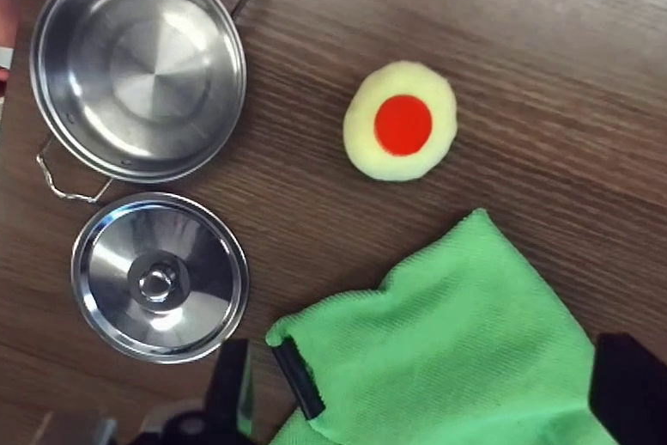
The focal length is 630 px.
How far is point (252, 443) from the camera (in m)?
0.113
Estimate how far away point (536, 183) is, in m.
0.322
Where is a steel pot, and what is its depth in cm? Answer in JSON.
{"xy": [137, 75], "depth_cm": 31.0}
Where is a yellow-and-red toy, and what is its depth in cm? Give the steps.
Pixel: (400, 121)
Endpoints: (371, 177), (431, 70)
Span in the image = sqrt((431 - 371)^2 + (177 - 70)^2) = 123 px
True span ≈ 5.4 cm
Distance from the camera = focal length * true span / span in the image = 630 * 5.4 / 123 = 27.7 cm
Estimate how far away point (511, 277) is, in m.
0.314
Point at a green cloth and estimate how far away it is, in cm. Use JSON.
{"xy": [455, 349], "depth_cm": 33.2}
